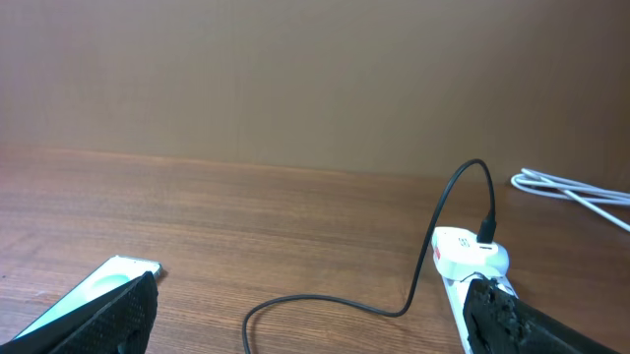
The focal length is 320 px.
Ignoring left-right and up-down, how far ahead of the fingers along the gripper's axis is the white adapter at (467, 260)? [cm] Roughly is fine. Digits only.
19
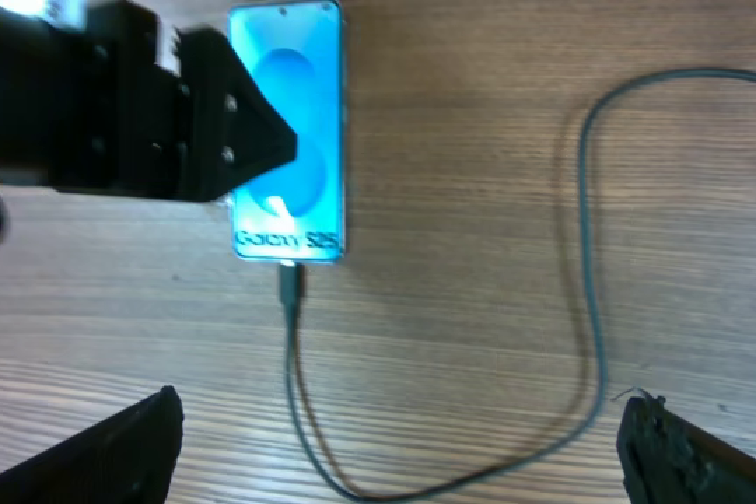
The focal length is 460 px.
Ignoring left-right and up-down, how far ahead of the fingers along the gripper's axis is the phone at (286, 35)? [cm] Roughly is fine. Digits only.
21
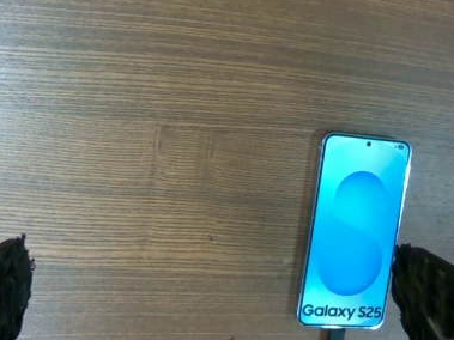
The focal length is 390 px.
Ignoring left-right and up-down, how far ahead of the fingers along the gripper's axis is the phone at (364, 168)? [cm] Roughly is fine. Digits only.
17
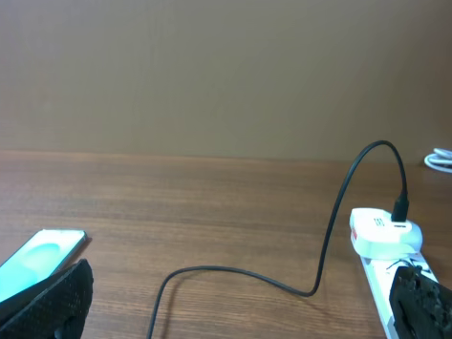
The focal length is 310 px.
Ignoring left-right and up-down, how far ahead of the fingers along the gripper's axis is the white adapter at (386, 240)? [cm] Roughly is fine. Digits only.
20
